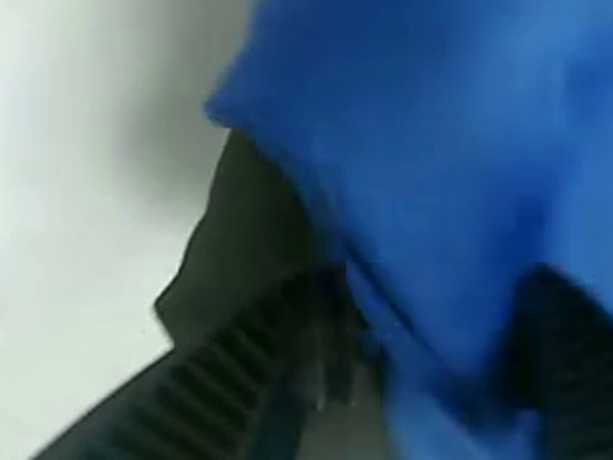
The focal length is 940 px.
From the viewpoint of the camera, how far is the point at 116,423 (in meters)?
0.102

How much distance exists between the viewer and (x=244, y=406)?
10.5cm

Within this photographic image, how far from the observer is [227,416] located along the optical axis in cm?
10.4

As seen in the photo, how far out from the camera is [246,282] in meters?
0.150

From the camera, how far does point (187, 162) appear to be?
17.5 cm

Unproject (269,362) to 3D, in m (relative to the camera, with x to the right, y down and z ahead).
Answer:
(-0.004, 0.015, 0.113)

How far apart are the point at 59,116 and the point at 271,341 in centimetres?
7.6

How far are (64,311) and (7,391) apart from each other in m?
0.019

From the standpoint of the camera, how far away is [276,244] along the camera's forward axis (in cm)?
14.8

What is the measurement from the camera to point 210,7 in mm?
168

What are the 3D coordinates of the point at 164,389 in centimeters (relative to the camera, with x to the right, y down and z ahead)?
(-1.5, 1.7, 10.7)

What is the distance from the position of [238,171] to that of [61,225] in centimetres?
4.5

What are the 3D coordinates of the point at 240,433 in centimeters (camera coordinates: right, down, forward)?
(-0.7, 2.1, 10.1)

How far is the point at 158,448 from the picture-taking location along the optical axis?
0.099 m

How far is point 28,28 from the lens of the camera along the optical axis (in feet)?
0.550
